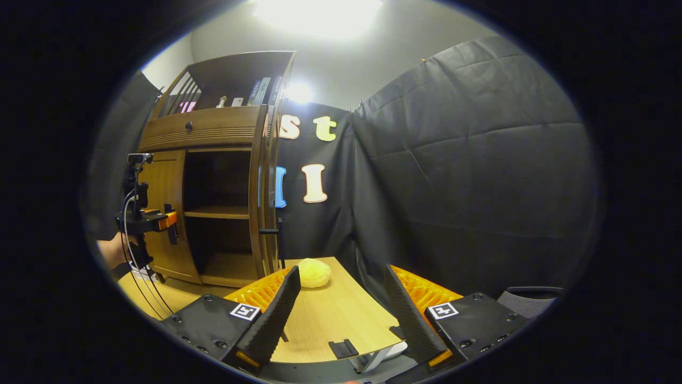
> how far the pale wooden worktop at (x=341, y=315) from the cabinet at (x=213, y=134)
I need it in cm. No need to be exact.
I'd say 78 cm.
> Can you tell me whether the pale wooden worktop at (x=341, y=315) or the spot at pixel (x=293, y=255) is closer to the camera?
The pale wooden worktop at (x=341, y=315), by the look of it.
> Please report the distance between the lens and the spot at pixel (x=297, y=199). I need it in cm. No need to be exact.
It's roughly 125 cm from the lens.
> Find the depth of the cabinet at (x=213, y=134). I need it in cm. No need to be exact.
It's 38 cm away.
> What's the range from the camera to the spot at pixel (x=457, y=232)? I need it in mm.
Maybe 487 mm.
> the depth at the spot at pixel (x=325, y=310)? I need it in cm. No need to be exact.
It's 49 cm away.
